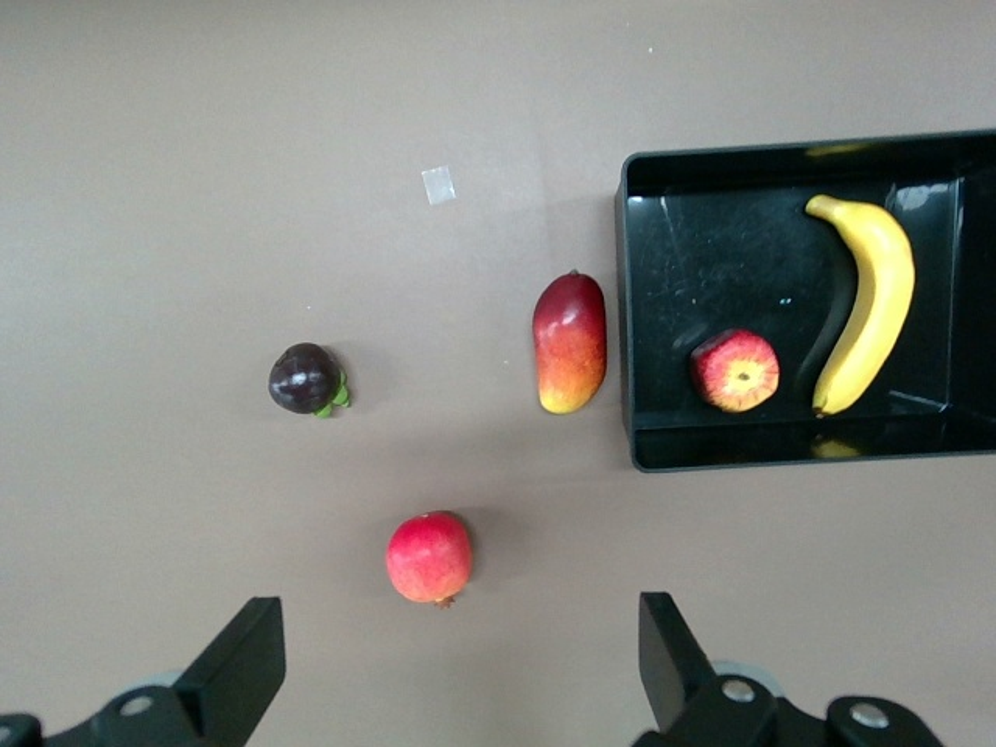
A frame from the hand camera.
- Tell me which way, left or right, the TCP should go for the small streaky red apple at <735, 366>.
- Right
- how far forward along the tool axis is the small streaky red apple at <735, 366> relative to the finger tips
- Around 13.0 inches
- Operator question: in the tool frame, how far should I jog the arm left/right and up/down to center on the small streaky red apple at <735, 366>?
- Right: 7.8 inches and up: 1.8 inches
